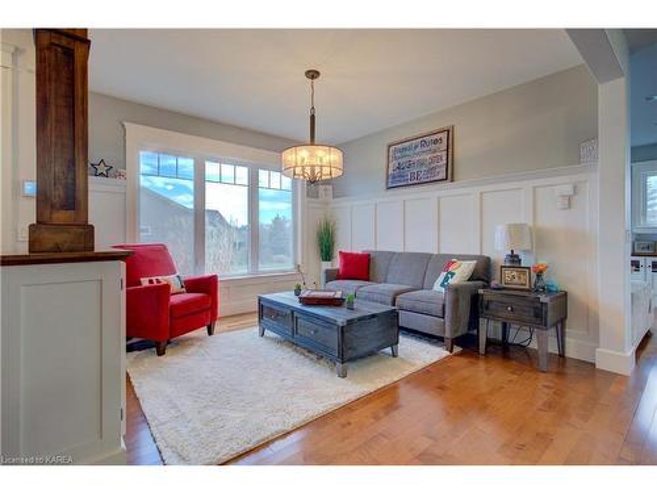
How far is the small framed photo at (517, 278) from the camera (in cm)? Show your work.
Edge pixels: (500, 277), (531, 277)
True size ≈ 29.4 cm
Size in the image = 531 - 500 = 31 px
Focal length ≈ 320 px
Depth = focal length × true size / size in the image = 320 × 29.4 / 31 = 303.5 cm
